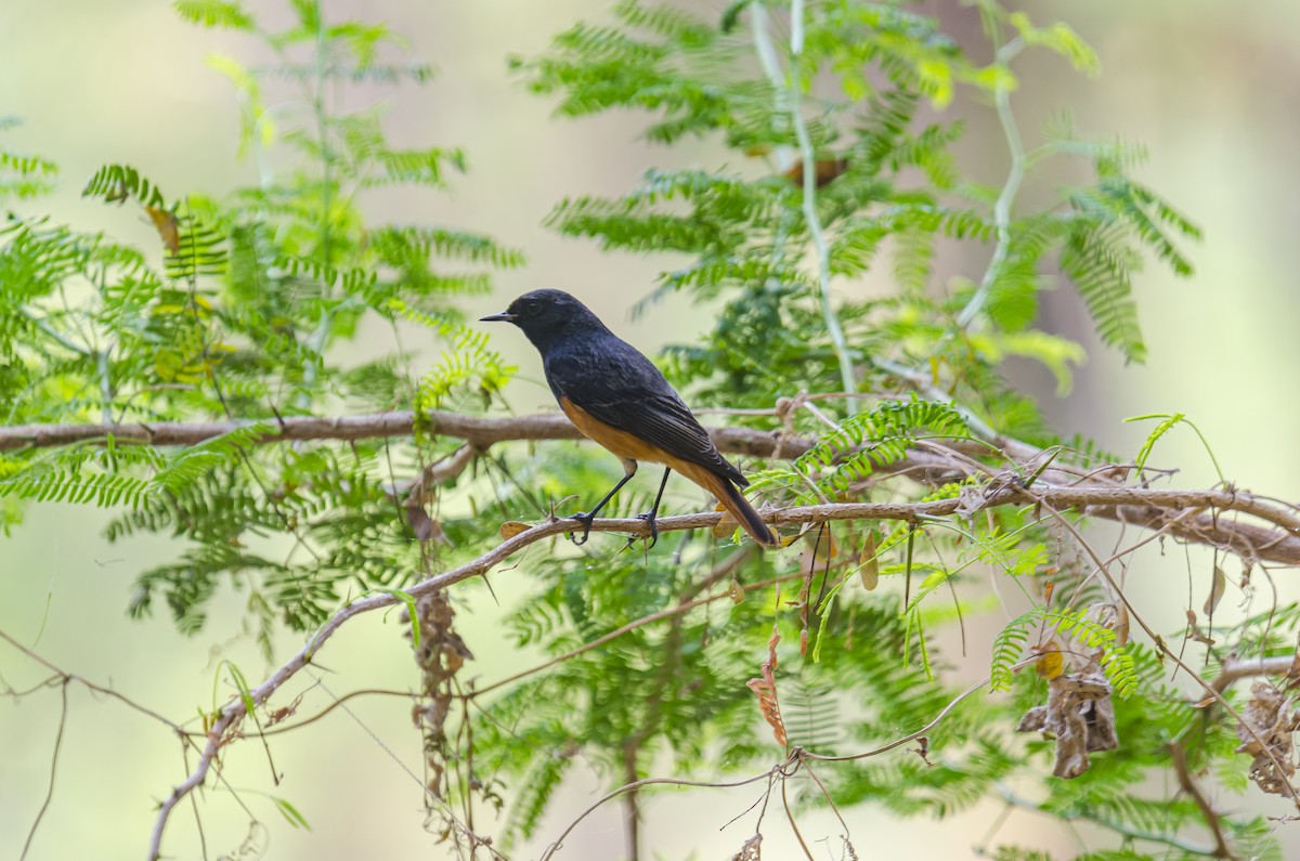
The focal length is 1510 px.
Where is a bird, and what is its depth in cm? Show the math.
Location: (623, 405)
Edge pixels: (519, 298), (761, 543)
Apparent size = sqrt((761 - 519)^2 + (543 - 298)^2) = 344 px
Actual size: about 13.0 cm
Depth = focal length * actual size / apparent size = 1510 * 13.0 / 344 = 57.1 cm
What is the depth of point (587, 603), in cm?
62.5
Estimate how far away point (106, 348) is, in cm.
64.8
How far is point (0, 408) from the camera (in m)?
0.630
